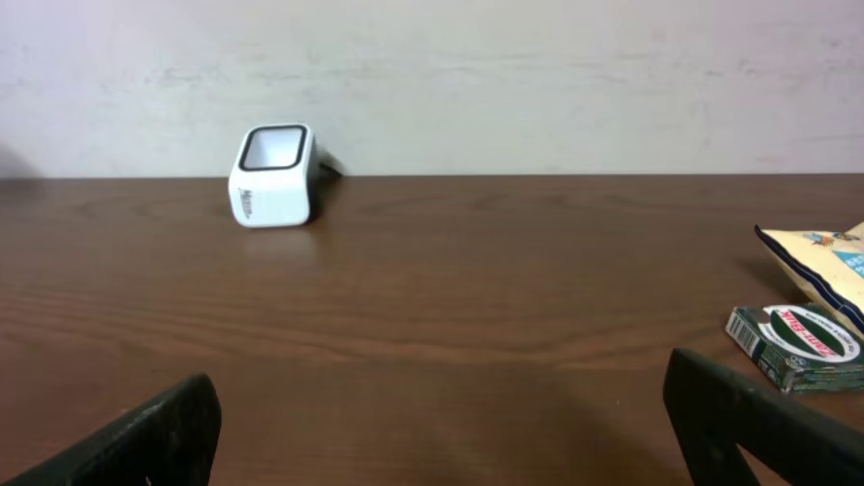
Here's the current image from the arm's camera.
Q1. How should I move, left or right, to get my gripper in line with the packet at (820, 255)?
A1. Right

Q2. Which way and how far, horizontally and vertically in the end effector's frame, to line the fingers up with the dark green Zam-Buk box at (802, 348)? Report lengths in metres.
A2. 0.244m to the right, then 0.111m down

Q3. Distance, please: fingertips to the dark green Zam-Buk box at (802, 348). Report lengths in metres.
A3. Approx. 0.312m

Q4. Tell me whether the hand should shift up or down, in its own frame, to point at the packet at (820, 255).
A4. Down

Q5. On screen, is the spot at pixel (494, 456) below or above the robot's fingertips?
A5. Below

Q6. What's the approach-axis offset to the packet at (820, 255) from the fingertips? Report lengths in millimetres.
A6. Approx. 230mm

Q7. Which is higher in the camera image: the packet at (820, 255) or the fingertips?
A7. The packet at (820, 255)

